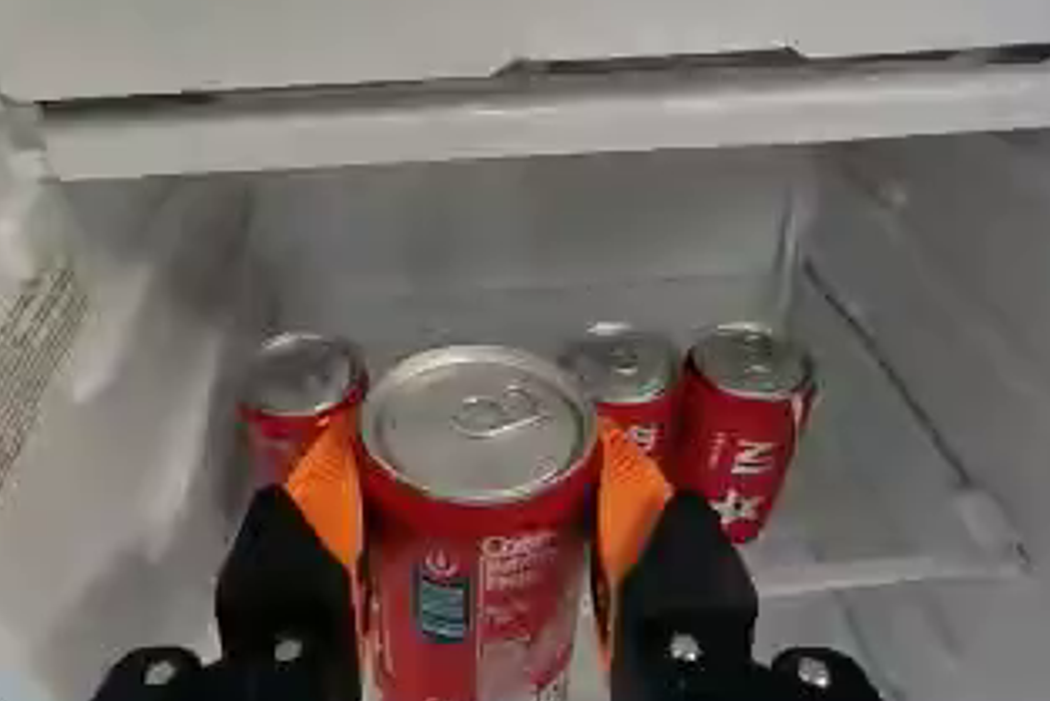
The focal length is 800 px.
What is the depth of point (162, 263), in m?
0.329
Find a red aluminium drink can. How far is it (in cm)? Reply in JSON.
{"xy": [625, 363], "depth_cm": 35.0}
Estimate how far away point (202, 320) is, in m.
0.385
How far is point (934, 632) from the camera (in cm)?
46.1
